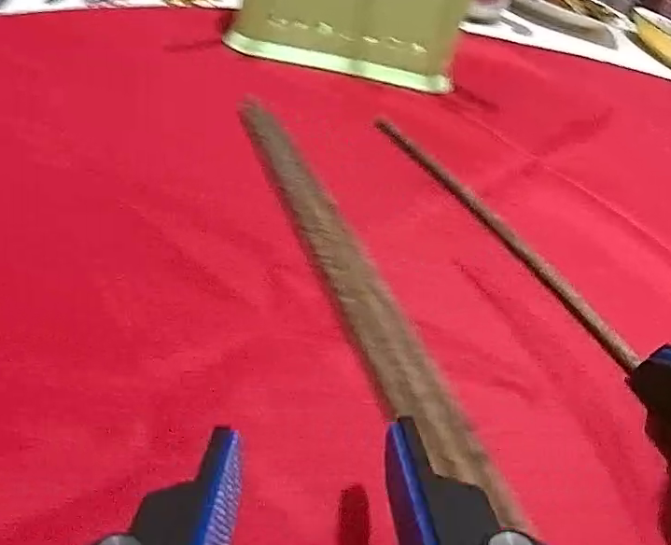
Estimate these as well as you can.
**Depth check: which is nearer the camera, the surface at (405, 206) or the surface at (597, 362)?**
The surface at (597, 362)

**Depth check: which is nearer the camera, the surface at (320, 342) or the surface at (451, 258)?**
The surface at (320, 342)

**Depth check: which is nearer the camera, the surface at (549, 19) or the surface at (454, 300)?**
The surface at (454, 300)

**The surface at (320, 342) to the surface at (454, 300), how far (centimeters)?**
5.7 centimeters

**Quick check: how far is the surface at (160, 412) from the surface at (451, 258) (centimeters)?**
12.9 centimeters

**Estimate how far from the lens the surface at (160, 412) is. Answer in centimeters.**
15.1 centimeters

